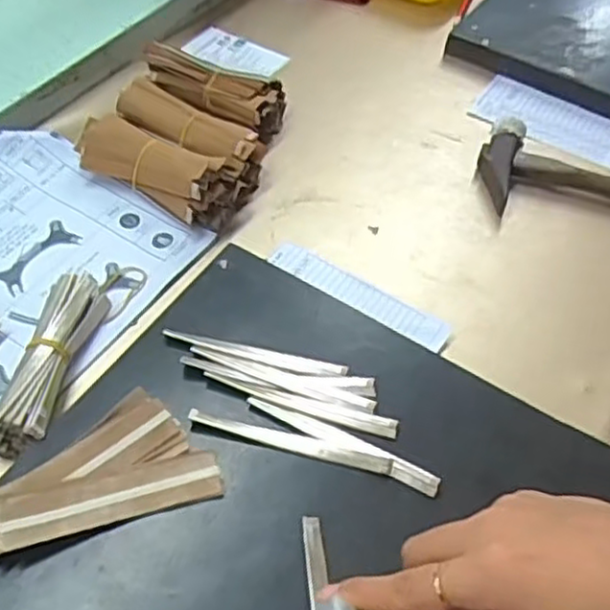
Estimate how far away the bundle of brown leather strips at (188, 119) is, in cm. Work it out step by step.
Edges: (122, 91), (261, 162)
Actual size ≈ 12.8 cm
Size in pixels = √((261 − 122)² + (162 − 91)²) = 156 px
Focal length ≈ 730 px
Distance from the camera = focal length × actual size / size in pixels = 730 × 12.8 / 156 = 59.9 cm
